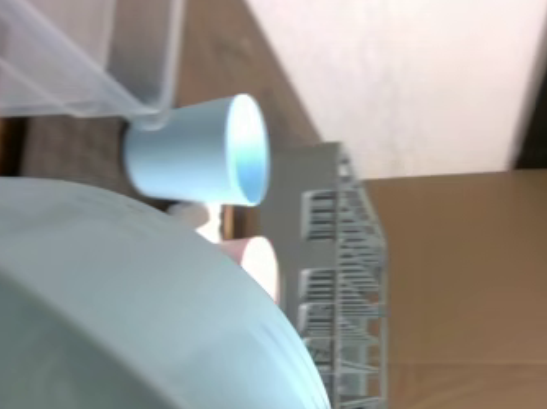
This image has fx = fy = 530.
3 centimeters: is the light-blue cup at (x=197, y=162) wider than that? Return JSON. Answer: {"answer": true}
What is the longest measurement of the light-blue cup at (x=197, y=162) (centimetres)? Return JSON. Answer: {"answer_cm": 10.4}
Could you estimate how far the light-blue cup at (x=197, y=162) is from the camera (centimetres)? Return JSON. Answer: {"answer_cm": 34.6}
